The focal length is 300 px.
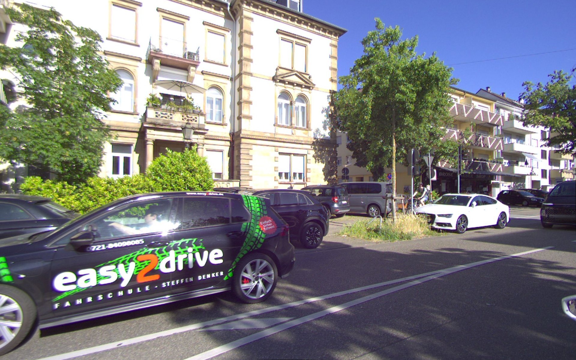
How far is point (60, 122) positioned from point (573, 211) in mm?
18943

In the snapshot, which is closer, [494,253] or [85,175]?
[494,253]

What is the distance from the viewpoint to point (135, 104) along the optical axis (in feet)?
54.9

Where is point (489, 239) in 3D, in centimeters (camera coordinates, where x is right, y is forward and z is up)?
(590, 876, -163)

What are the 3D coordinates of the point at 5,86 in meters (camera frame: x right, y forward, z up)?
(-12.13, 12.60, 3.94)

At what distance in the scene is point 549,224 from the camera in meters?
12.2

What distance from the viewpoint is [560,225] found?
12.0 m

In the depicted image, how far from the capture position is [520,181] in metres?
40.5

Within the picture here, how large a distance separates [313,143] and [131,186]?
13509 mm

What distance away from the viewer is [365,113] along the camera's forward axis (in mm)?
10079

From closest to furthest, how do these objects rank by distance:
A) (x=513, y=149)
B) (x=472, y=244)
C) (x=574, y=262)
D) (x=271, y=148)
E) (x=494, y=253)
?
(x=574, y=262), (x=494, y=253), (x=472, y=244), (x=271, y=148), (x=513, y=149)

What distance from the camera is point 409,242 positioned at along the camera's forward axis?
27.6 feet

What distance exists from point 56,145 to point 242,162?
9.82 m

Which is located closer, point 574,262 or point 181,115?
point 574,262

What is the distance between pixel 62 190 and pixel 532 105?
33.9 meters

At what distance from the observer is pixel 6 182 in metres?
12.8

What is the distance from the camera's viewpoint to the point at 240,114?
60.3ft

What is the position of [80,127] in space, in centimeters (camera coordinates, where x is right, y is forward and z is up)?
(-737, 1038, 185)

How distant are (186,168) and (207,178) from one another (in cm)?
85

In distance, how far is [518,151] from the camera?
1573 inches

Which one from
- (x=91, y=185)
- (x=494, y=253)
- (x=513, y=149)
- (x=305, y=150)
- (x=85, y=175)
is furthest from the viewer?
(x=513, y=149)

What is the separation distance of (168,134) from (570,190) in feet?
64.0

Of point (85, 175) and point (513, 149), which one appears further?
point (513, 149)
